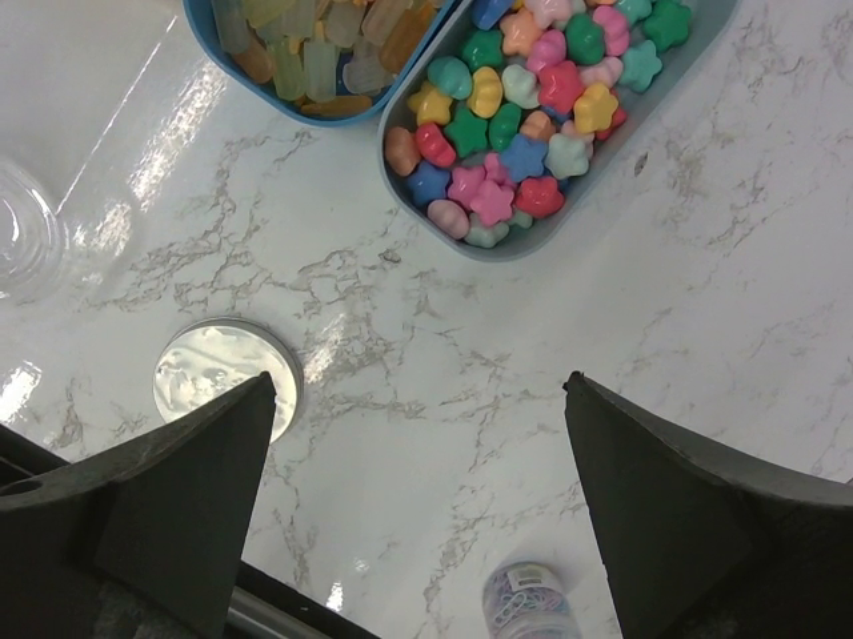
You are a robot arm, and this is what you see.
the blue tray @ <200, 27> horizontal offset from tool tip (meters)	0.09 to the left
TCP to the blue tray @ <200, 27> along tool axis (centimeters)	16
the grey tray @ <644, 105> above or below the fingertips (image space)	above
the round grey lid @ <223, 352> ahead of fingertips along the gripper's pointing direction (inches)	4
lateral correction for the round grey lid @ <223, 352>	left
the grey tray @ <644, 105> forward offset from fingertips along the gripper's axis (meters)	0.17
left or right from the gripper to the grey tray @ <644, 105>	right
